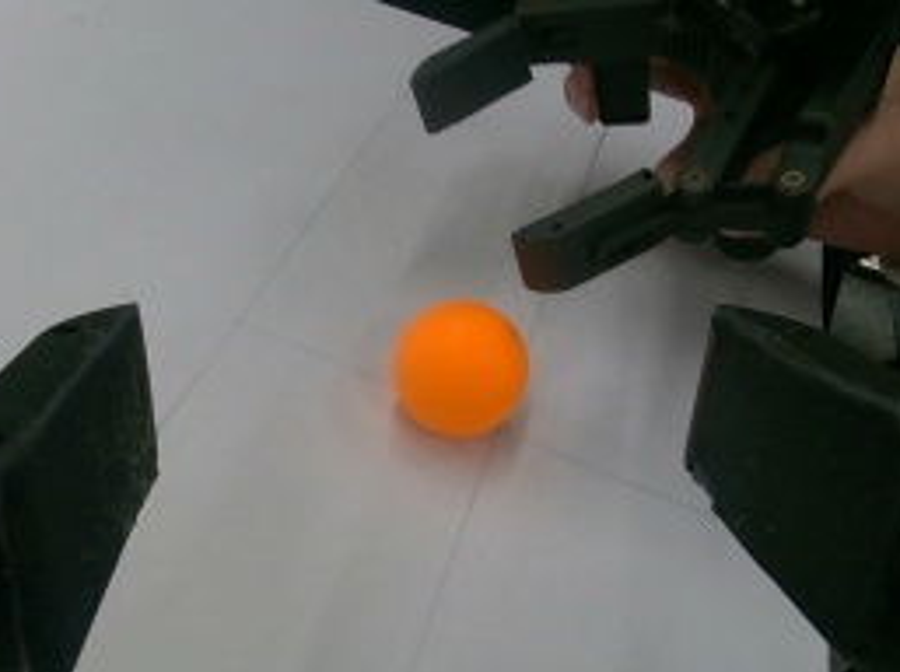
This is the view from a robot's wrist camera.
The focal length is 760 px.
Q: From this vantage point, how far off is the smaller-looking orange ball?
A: 211 mm.
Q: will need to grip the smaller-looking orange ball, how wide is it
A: 38 mm.
